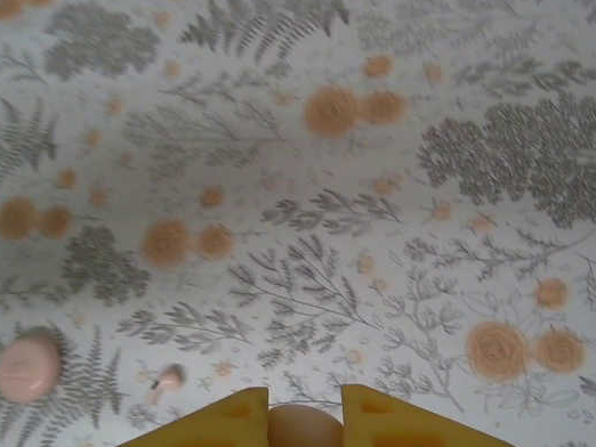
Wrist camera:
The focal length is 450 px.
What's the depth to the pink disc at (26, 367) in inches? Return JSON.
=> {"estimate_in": 13.0}
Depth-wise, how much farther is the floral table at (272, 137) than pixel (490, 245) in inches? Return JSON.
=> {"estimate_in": 2.1}
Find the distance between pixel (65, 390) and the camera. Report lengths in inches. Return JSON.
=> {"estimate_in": 13.4}
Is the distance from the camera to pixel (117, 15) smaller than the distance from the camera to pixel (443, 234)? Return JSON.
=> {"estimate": false}
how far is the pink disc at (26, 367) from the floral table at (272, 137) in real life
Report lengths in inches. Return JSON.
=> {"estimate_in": 10.3}
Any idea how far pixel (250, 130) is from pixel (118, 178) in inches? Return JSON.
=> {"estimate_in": 4.8}
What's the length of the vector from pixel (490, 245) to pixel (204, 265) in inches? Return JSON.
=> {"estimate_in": 8.5}
